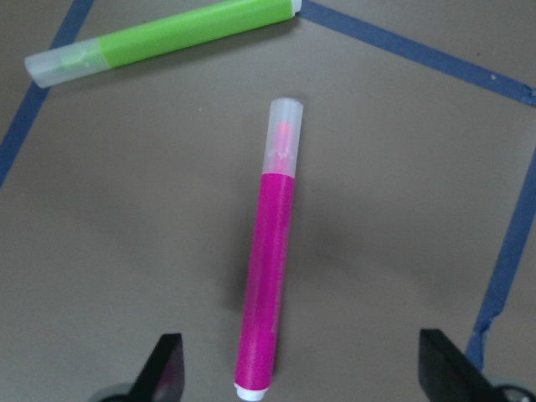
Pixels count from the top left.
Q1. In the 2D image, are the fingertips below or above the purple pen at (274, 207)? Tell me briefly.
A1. The fingertips appear below the purple pen at (274, 207) in the 2D image.

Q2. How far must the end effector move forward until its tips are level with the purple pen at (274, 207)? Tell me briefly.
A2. Roughly 19 mm.

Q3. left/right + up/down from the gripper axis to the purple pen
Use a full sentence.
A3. The offset is 10 mm to the left and 53 mm up.

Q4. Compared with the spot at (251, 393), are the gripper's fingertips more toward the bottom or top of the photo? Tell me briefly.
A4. The gripper's fingertips are nearer the top of the photo than the spot at (251, 393).

